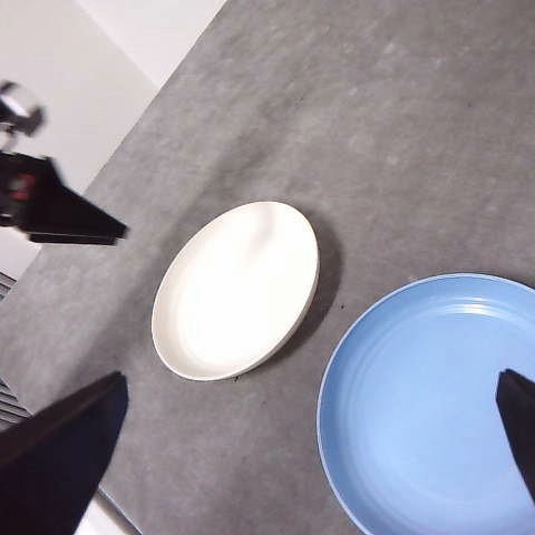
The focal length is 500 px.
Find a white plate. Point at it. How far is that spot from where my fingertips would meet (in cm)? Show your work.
Where the fingertips would meet: at (316, 386), depth ≈ 12.3 cm
White plate: at (237, 290), depth ≈ 52.7 cm
Forward = object depth - fingertip depth = 52.7 - 12.3 = 40.4 cm
Right of the fingertips ≈ -7.9 cm
Down from the fingertips ≈ -0.4 cm
Straight-line distance = √(forward² + right² + down²) = √(40.4² + (-7.9)² + (-0.4)²) = 41.2 cm
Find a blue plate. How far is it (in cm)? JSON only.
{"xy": [465, 407], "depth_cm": 35.6}
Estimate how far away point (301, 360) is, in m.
0.448
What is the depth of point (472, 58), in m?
0.536
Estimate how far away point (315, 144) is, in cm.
59.2
